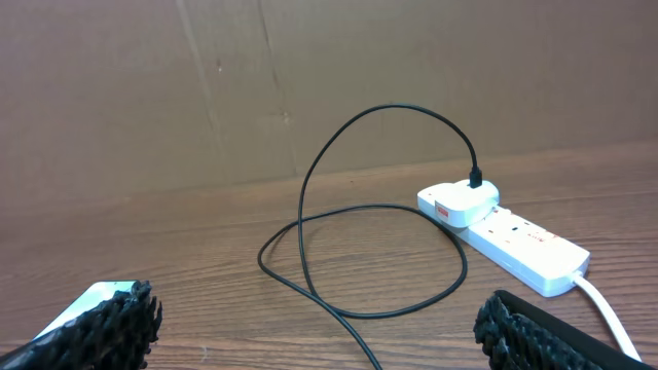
### Relative to the hand, does the phone fall on the left or right?
left

### Robot, how far forward along the tool axis is the phone from your fingertips? In millimeters, please.
246

